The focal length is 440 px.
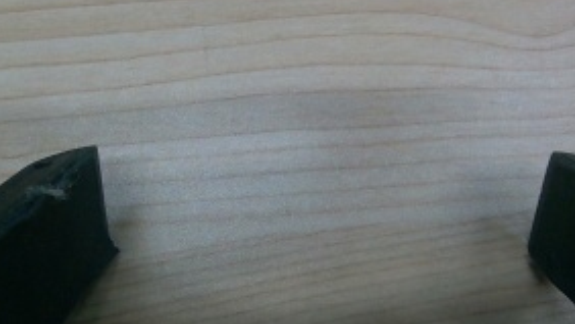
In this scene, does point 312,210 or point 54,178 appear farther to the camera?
point 312,210

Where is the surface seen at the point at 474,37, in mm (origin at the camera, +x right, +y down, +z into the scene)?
(51, -34, 121)

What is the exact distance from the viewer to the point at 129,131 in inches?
4.21

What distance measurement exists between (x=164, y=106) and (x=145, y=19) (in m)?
0.029

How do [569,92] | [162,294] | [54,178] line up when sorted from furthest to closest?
[569,92]
[162,294]
[54,178]

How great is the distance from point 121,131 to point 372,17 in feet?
0.243

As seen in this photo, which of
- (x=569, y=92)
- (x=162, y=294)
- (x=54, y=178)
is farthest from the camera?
(x=569, y=92)

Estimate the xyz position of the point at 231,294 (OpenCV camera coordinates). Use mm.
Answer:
(-12, 28, 93)

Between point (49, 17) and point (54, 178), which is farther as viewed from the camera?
point (49, 17)

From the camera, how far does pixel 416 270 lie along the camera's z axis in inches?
3.77

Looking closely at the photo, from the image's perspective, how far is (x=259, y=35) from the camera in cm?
11.9

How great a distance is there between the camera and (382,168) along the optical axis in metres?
0.105

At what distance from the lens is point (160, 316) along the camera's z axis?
9.0cm

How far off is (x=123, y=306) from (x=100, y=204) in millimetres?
25

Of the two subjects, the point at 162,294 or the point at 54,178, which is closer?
the point at 54,178

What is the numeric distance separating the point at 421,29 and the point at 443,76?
0.052ft

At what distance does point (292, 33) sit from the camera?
0.394 feet

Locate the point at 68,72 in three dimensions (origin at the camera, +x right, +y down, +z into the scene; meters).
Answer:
(-0.057, -0.024, 0.113)

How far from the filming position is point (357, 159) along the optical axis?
0.106 metres

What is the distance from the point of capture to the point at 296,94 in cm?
11.2

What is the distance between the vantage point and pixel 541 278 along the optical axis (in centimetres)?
9.6

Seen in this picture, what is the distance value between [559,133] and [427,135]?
3.3 centimetres

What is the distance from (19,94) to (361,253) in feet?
0.306
